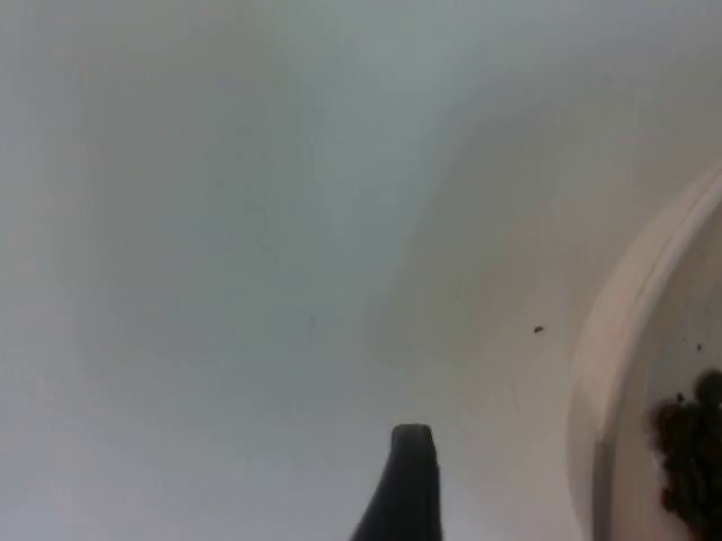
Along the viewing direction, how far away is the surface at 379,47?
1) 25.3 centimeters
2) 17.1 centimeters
2
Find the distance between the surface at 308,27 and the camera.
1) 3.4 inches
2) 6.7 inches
2
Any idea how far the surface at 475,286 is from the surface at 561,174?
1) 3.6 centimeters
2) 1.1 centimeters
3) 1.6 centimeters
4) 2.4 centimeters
1
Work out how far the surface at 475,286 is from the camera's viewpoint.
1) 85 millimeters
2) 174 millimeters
2
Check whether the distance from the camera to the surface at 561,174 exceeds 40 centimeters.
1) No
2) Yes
1
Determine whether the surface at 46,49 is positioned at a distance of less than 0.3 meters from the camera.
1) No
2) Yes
2
